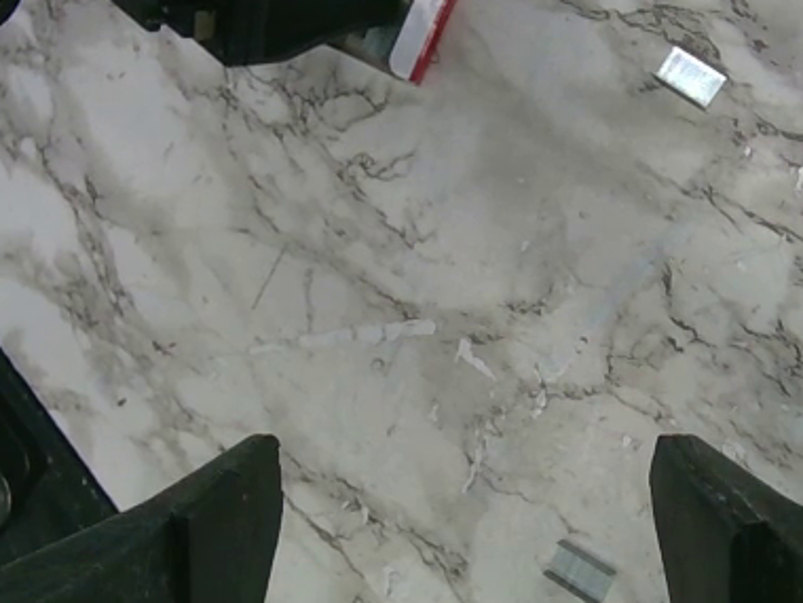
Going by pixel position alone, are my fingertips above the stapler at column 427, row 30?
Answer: No.
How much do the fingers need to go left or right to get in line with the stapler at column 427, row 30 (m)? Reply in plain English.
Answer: Best guess: 0.018m to the left.
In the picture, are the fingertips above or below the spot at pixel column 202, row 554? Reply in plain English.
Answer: The fingertips appear above the spot at pixel column 202, row 554 in the picture.
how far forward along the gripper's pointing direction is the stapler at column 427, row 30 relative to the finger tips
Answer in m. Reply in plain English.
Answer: 0.200m along the approach axis.
